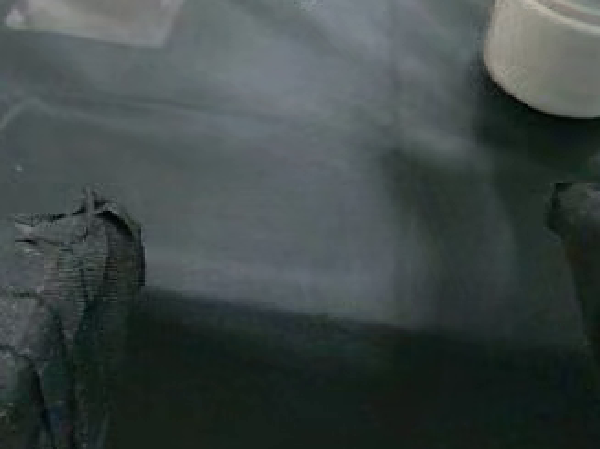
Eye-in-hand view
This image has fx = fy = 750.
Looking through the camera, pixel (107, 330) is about 3.4 inches away.
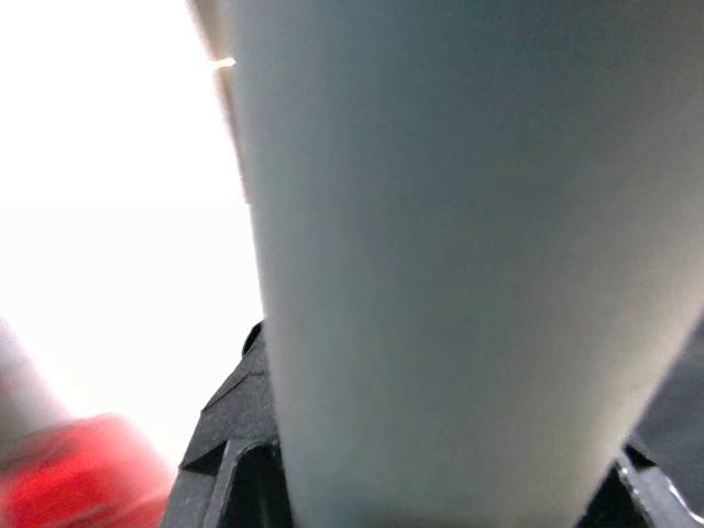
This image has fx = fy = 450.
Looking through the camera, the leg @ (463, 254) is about 1.6 inches away.
